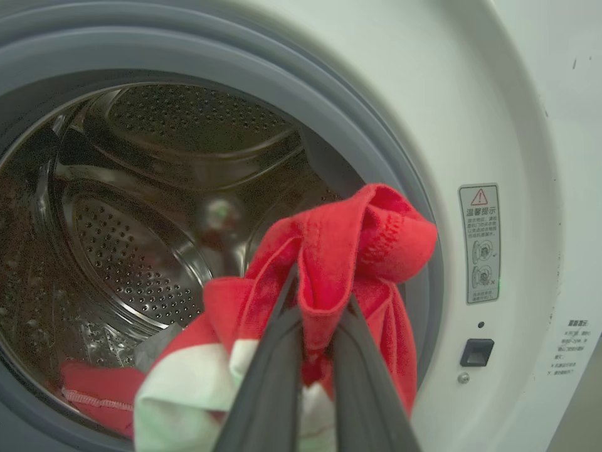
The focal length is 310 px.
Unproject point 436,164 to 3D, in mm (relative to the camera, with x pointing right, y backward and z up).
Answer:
(74, -163, 33)

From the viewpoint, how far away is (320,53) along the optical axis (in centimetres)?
14.1

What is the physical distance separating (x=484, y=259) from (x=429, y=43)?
0.417ft

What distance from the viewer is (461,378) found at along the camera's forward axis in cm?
20.2

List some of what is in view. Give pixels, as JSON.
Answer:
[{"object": "drum", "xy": [121, 238]}]

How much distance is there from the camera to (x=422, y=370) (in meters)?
0.194

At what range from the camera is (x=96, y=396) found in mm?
248

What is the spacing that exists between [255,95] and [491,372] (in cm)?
23.7

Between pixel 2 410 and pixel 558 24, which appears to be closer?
pixel 558 24

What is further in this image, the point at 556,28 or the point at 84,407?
the point at 84,407

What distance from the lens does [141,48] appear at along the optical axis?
12.9 centimetres

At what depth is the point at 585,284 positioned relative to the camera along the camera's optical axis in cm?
18.2

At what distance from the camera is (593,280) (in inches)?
7.18

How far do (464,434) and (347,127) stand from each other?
0.238 meters

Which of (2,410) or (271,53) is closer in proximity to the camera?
(271,53)

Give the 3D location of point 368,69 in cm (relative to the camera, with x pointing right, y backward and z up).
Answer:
(3.2, -14.6, 7.4)

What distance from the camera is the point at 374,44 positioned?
144 millimetres

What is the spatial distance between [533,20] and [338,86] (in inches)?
3.88
